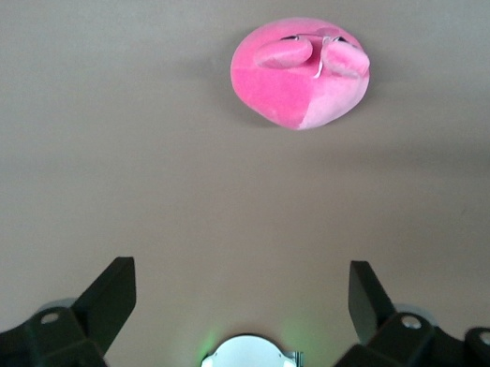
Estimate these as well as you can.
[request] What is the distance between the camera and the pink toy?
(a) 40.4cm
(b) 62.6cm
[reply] a
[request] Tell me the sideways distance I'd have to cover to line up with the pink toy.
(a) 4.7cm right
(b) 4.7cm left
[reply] a
